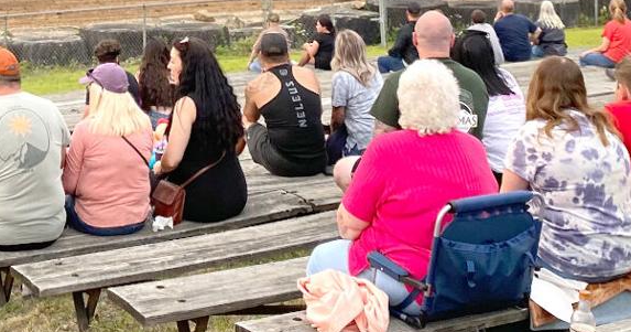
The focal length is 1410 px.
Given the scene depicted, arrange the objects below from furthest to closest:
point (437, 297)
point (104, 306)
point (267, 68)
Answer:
1. point (267, 68)
2. point (104, 306)
3. point (437, 297)

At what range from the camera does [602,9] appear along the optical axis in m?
25.0

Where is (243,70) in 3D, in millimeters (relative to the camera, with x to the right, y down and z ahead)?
(-1005, -1346, 19876)

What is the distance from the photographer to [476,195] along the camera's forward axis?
6217mm

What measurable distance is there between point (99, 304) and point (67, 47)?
13199 millimetres

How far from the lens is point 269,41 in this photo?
939cm

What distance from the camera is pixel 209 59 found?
27.5 feet

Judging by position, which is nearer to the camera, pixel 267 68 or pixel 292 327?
pixel 292 327

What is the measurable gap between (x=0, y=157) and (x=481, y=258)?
321 centimetres

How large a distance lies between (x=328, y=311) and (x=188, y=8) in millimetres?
22437

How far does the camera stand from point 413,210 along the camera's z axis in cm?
617

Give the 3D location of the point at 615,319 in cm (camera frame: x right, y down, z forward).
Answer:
(134, 68, 630)

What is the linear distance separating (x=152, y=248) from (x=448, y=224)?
2600 mm

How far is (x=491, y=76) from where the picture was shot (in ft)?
30.9

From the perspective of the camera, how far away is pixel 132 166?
852 centimetres

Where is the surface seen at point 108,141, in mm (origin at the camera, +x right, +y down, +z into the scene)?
(-1229, -145, 8450)

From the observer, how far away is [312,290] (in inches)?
241

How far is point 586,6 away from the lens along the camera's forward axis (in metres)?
24.8

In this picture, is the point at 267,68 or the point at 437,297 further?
the point at 267,68

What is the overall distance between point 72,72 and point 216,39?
8.81ft

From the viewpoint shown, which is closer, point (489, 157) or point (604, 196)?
point (604, 196)

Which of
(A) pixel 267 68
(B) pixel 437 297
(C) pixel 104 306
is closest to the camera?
(B) pixel 437 297

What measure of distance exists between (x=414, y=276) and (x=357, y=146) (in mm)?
3980
